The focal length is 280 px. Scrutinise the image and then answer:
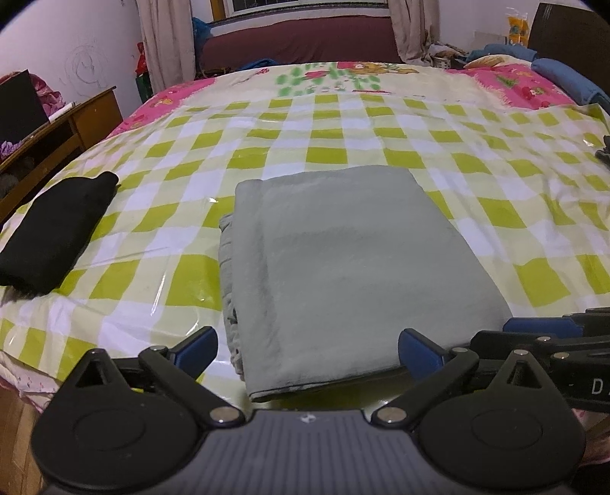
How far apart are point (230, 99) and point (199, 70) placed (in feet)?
5.561

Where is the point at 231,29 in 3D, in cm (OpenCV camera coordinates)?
(-63.8, -194.0, 165.4)

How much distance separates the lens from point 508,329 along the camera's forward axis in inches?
5.74

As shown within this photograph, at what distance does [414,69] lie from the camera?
89.0 cm

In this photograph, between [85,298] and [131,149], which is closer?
[85,298]

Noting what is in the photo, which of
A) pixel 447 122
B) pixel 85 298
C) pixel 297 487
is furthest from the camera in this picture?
pixel 447 122

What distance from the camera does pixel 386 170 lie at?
0.284m

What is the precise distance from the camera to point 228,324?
18.2 cm

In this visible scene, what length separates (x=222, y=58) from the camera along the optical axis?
1.718 meters

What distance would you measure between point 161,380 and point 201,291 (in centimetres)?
16.5

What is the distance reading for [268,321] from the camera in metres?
0.164

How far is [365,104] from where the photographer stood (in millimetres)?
549

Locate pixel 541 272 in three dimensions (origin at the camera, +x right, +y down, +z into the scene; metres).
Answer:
(0.231, 0.007, 0.214)

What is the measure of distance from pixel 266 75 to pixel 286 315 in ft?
3.551

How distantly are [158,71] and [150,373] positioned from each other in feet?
8.504

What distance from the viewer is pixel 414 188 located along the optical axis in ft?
0.858

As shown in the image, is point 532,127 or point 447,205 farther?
point 532,127

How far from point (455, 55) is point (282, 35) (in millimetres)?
1282

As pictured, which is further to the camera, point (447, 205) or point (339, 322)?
point (447, 205)

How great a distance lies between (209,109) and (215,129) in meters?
0.193

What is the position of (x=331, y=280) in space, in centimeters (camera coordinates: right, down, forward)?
(1.4, 0.9, 18.4)

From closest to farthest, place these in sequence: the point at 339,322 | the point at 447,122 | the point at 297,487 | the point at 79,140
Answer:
the point at 297,487, the point at 339,322, the point at 447,122, the point at 79,140

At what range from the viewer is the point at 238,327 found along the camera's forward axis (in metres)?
0.161
